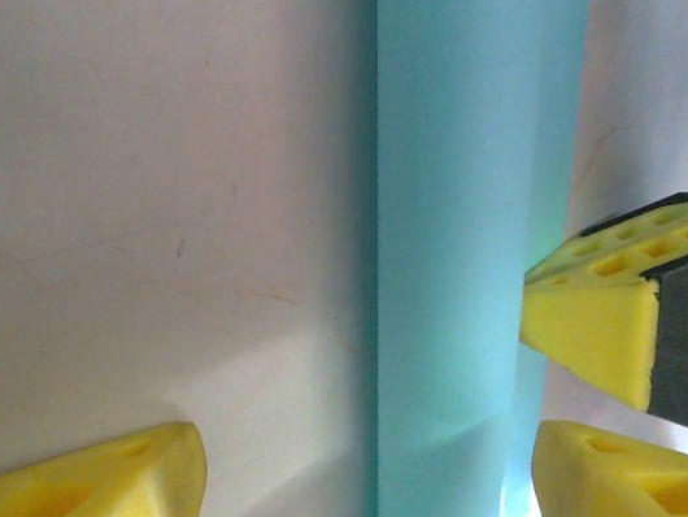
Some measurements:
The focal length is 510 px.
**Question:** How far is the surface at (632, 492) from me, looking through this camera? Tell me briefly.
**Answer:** It's about 0.06 m away.

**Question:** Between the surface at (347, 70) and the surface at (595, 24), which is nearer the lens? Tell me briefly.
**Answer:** It looks like the surface at (347, 70) is nearer.

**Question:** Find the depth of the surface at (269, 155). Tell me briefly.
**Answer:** Somewhere near 0.09 m.

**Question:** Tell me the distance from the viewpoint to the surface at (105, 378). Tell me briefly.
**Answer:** Depth: 0.08 m.

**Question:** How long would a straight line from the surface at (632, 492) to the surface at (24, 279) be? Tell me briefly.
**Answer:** Around 0.09 m, point to point.

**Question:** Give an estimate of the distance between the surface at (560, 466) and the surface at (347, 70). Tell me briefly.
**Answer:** About 0.08 m, straight-line.

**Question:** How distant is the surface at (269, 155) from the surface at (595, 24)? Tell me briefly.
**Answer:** My estimate is 0.11 m.

